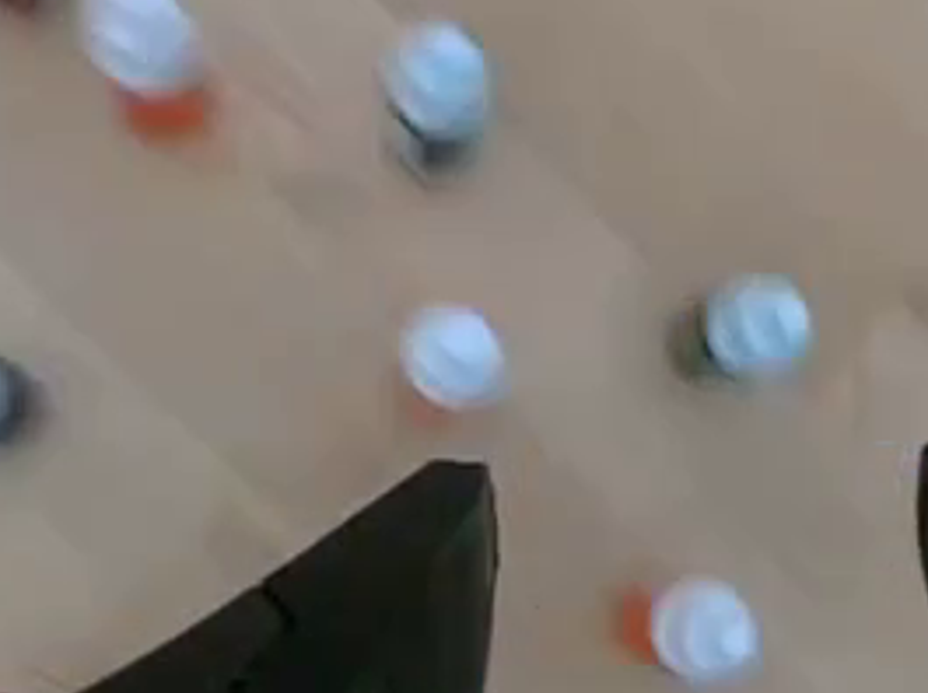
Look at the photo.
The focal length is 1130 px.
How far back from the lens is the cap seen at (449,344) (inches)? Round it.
Approx. 8 in

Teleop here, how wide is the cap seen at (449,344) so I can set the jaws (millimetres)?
Approx. 19 mm

